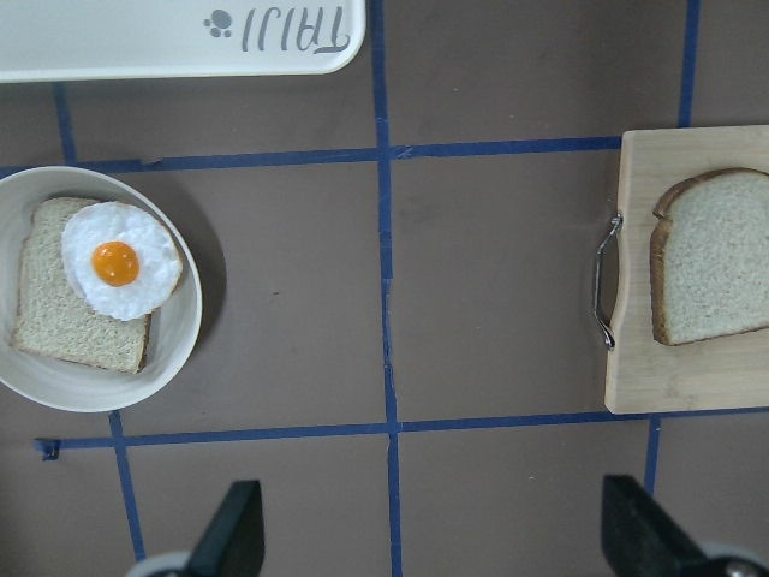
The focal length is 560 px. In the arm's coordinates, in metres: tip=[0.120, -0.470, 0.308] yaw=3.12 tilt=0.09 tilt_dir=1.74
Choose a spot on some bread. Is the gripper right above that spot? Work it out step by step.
Bread: at (709, 255)
Spot straight below the gripper: (395, 286)
Error right in the picture ~ 0.246 m
Error up in the picture ~ 0.024 m
Picture right, in the arm's axes = (cos(yaw), sin(yaw)) = (cos(3.12), sin(3.12)) = (-1.000, 0.022)
Picture up, in the arm's axes = (-sin(yaw), cos(yaw)) = (-0.022, -1.000)
Move = error right * picture right + error up * picture up = 0.246 * (-1.000, 0.022) + 0.024 * (-0.022, -1.000) = (-0.247, -0.019) m
New position = tip + move = (0.120, -0.470) + (-0.247, -0.019) = (-0.127, -0.489) m
Length of the move = sqrt((-0.247)**2 + (-0.019)**2) = 0.248 m
Lined up (within 0.02 m)? 0.248 >= 0.02, so no
